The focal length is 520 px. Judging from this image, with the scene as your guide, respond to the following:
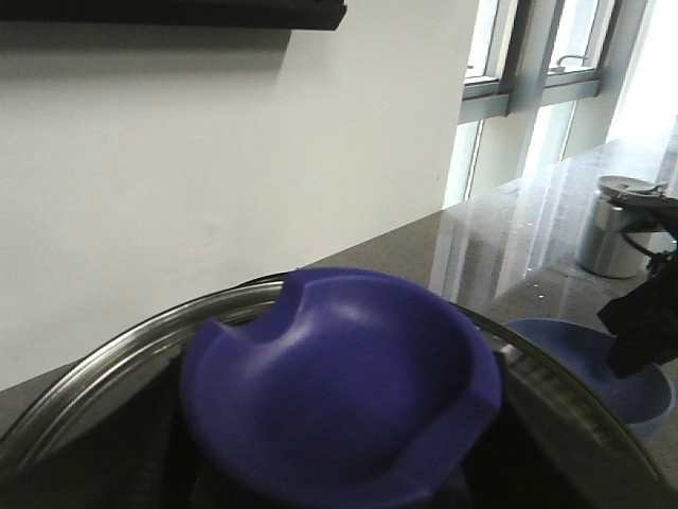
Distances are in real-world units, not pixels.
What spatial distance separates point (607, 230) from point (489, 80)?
0.925 metres

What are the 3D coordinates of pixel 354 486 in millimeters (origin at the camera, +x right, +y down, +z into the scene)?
(2, 39, 80)

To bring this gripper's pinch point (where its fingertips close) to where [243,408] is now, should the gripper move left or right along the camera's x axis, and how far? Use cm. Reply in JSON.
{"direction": "left", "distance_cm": 1.7}

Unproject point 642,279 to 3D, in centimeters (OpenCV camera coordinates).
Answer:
(41.5, 6.3, 72.2)

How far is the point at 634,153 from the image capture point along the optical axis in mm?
1339

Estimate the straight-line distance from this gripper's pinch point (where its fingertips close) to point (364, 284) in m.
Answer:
0.022

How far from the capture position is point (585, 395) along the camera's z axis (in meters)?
0.150

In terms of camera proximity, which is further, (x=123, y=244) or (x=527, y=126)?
(x=527, y=126)

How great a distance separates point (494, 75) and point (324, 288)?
1.572 metres

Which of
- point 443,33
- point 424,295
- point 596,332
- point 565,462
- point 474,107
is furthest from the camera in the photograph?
point 474,107

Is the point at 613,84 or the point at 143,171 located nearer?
the point at 143,171

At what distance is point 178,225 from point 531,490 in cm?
46.8

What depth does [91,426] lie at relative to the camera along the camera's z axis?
77mm

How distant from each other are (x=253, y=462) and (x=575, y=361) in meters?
0.479

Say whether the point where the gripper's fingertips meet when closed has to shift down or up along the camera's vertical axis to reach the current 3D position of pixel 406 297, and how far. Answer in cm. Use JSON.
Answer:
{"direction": "up", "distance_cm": 1.9}

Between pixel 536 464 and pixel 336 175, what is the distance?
1.924 feet

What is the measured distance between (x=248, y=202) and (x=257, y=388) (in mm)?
481

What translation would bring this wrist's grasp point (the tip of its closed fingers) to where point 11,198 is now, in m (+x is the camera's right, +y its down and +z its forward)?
(-0.247, -0.059, 0.281)

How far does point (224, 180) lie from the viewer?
1.760 ft

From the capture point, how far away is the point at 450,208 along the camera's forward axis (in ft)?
2.986

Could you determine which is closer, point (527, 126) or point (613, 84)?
point (527, 126)

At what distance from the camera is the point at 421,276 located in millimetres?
689

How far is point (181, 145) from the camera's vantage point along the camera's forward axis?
48.6 cm

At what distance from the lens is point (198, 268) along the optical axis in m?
0.554

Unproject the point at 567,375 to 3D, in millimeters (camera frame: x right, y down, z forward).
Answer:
(68, 43, 157)

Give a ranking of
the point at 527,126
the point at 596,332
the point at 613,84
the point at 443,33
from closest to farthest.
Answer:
the point at 596,332 < the point at 443,33 < the point at 527,126 < the point at 613,84

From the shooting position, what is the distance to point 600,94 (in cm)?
211.7
